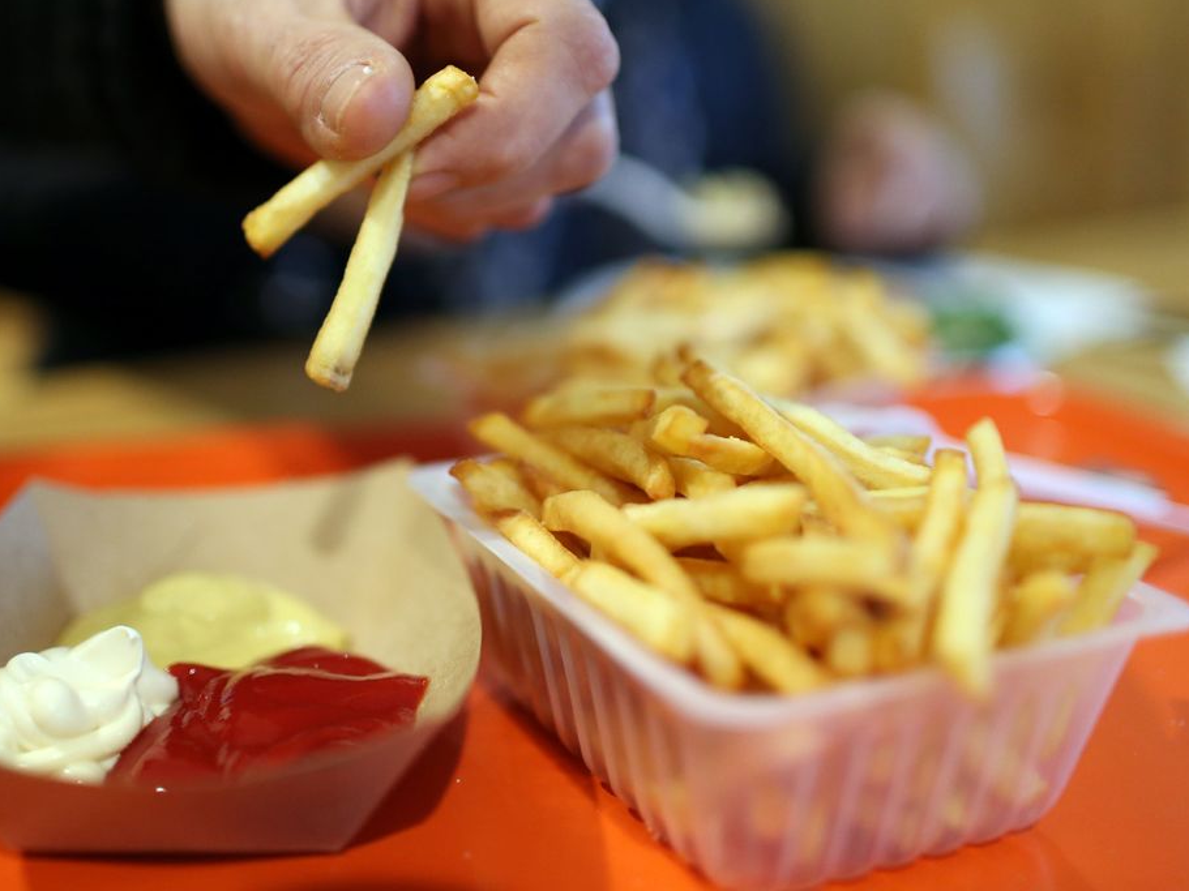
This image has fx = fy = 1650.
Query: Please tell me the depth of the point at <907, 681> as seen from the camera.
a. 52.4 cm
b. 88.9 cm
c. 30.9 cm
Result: c
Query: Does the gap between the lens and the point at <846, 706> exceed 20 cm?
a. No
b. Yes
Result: b
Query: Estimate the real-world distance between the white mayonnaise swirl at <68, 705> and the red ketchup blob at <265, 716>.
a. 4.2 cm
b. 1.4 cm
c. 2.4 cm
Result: a
